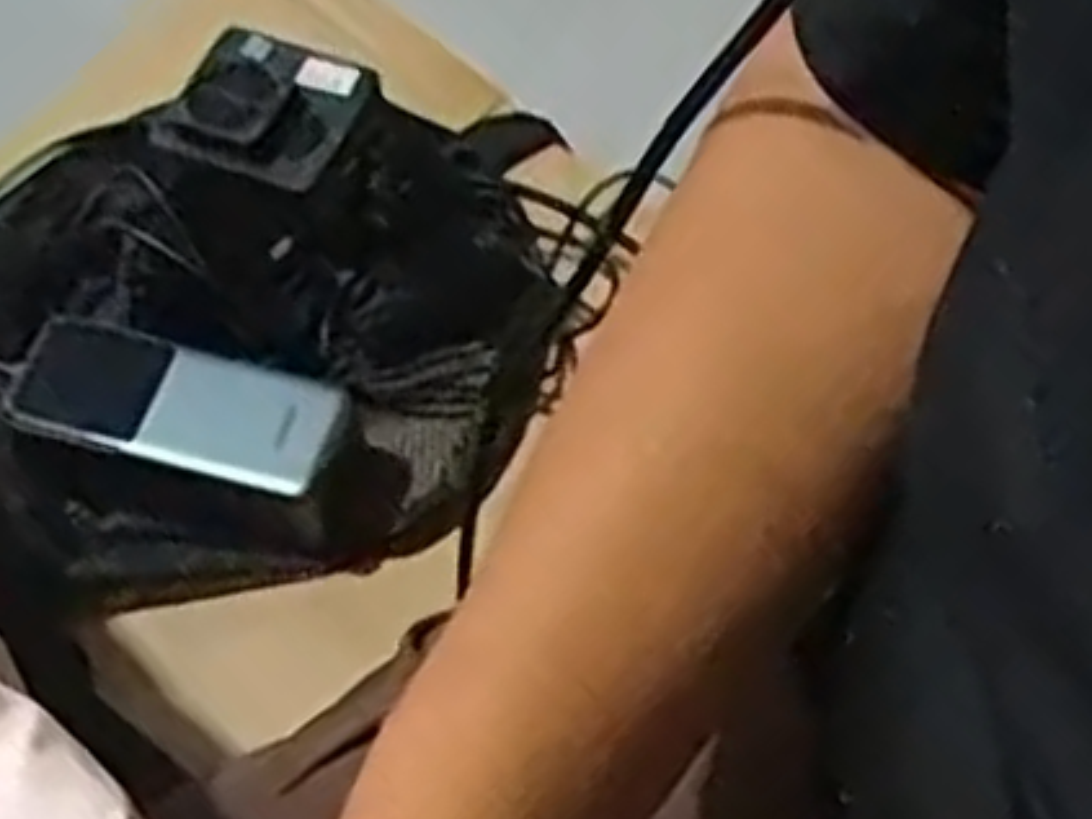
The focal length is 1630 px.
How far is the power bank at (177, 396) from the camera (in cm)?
64.1
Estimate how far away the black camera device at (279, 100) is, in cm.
70.2
